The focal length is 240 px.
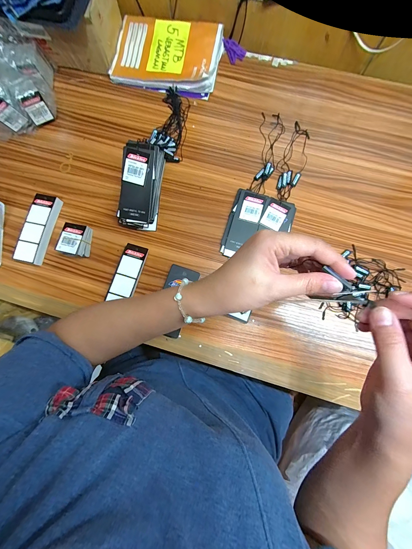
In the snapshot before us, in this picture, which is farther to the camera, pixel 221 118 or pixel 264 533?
pixel 221 118

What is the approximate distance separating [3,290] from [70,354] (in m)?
0.246

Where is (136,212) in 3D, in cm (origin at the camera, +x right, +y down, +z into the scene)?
(-11.5, -10.2, 39.0)

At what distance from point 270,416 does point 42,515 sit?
0.403 m

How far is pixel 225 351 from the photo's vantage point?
14.98 inches

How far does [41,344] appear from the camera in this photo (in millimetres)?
259

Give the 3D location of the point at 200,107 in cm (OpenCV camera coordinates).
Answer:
(-1.0, -33.0, 46.8)

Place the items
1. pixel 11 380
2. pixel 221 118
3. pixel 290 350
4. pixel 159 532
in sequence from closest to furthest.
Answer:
pixel 159 532 < pixel 11 380 < pixel 290 350 < pixel 221 118

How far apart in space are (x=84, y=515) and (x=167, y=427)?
0.296ft

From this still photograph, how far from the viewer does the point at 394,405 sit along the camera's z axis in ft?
0.552

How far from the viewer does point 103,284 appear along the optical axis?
15.85 inches

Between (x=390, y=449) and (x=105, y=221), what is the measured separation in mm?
463

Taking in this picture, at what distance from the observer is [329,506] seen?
0.248 m

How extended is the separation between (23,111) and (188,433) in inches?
22.46

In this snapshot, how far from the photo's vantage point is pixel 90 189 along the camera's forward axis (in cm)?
44.4

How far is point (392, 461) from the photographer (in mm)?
189

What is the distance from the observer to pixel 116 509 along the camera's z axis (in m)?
0.159

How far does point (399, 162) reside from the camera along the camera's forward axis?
1.414 feet

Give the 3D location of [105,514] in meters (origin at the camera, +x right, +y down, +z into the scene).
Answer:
(-0.065, 0.156, 0.154)

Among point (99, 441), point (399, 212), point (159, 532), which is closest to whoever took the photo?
point (159, 532)

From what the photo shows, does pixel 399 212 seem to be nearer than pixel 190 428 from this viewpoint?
No

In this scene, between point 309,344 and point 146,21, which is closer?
point 309,344

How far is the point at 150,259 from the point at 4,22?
497 millimetres
